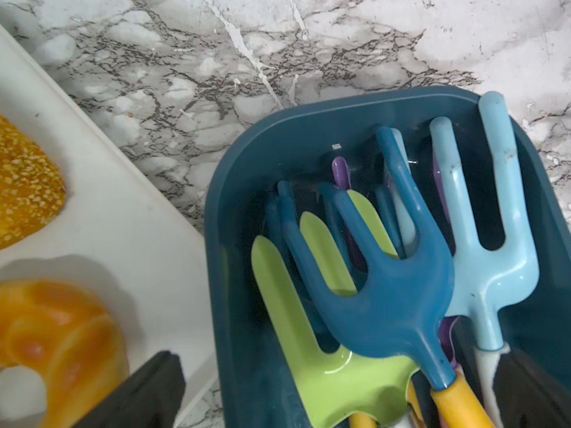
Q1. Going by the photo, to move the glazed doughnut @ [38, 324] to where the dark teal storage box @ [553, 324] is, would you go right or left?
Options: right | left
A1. right

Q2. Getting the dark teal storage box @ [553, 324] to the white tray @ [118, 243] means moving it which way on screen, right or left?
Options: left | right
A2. left

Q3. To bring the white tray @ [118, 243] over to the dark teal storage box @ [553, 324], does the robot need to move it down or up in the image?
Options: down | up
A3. down

